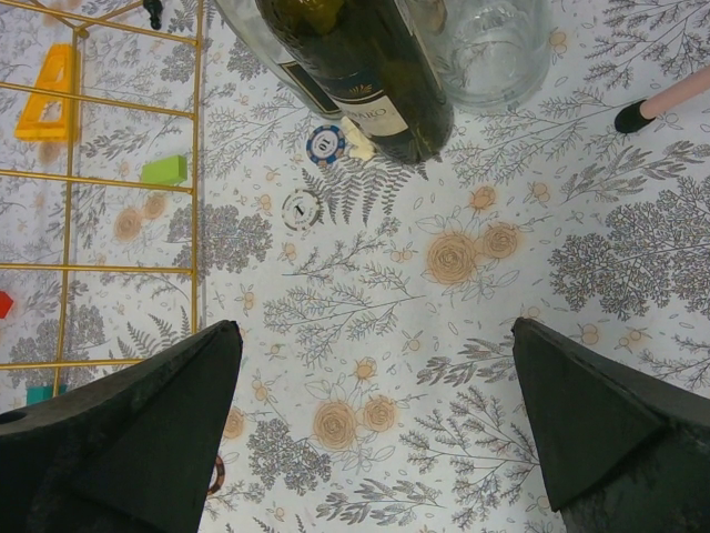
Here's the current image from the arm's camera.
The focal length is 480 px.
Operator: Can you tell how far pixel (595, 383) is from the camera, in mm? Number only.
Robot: 91
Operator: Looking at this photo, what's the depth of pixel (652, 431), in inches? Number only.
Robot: 2.8
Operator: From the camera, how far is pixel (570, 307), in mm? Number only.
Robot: 351
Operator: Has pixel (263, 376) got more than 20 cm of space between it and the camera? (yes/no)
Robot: yes
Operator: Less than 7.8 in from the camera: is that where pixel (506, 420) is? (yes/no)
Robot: no
